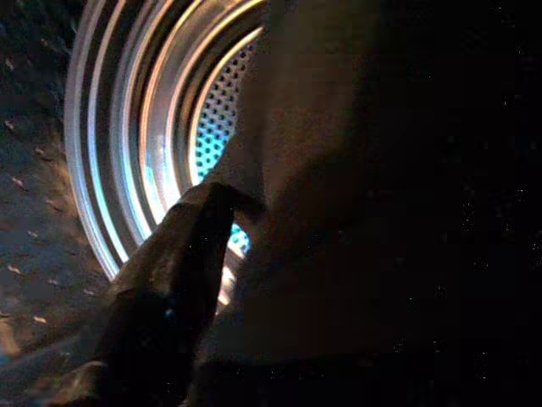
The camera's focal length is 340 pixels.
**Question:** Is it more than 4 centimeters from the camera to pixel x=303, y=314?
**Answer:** yes

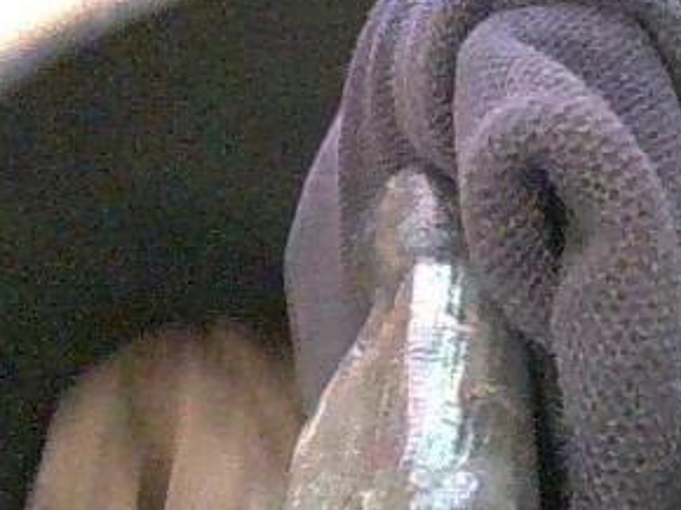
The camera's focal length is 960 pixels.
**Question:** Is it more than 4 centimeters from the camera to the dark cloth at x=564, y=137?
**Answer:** yes

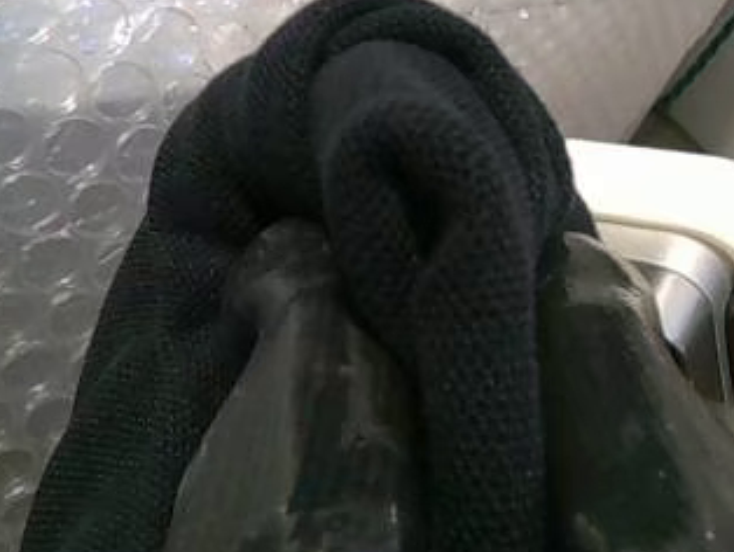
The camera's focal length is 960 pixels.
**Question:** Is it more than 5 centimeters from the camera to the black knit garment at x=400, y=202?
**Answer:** yes

